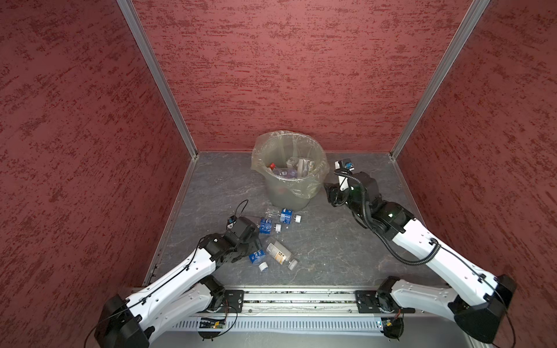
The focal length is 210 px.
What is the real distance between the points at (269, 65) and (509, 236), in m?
1.002
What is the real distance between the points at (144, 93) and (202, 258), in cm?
71.4
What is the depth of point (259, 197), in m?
1.053
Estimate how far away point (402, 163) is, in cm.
120.9
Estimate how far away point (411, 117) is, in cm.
105.6
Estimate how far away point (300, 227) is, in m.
0.949
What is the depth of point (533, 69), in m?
0.570
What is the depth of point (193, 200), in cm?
104.3
